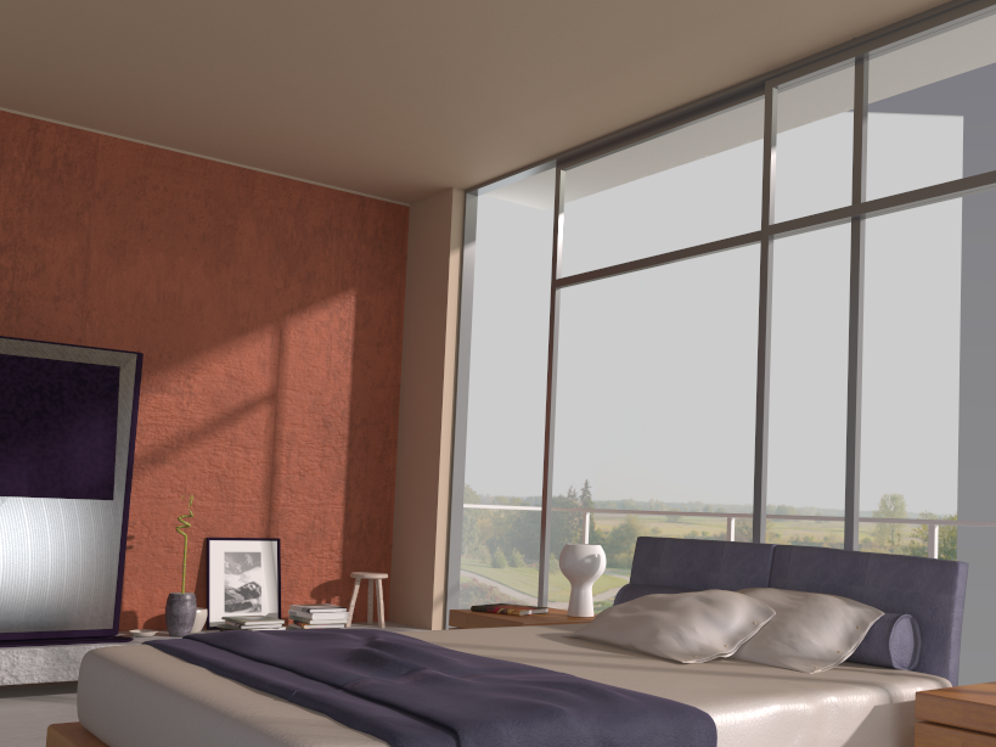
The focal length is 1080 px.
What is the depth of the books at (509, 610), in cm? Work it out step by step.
Edges: (471, 605), (548, 613)
Real size ≈ 36.8 cm
Apparent size = sqrt((548 - 471)^2 + (613 - 605)^2) = 77 px
Distance from the camera = focal length * real size / apparent size = 1080 * 36.8 / 77 = 516.2 cm
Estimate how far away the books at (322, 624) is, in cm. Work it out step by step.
Edges: (292, 624), (347, 624)
Real size ≈ 33.6 cm
Apparent size = 347 - 292 = 55 px
Distance from the camera = focal length * real size / apparent size = 1080 * 33.6 / 55 = 659.8 cm
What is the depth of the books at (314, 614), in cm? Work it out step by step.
Edges: (288, 612), (348, 614)
Real size ≈ 36.6 cm
Apparent size = sqrt((348 - 288)^2 + (614 - 612)^2) = 60 px
Distance from the camera = focal length * real size / apparent size = 1080 * 36.6 / 60 = 658.8 cm
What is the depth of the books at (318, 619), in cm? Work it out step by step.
Edges: (290, 618), (347, 618)
Real size ≈ 35.4 cm
Apparent size = 347 - 290 = 57 px
Distance from the camera = focal length * real size / apparent size = 1080 * 35.4 / 57 = 670.7 cm
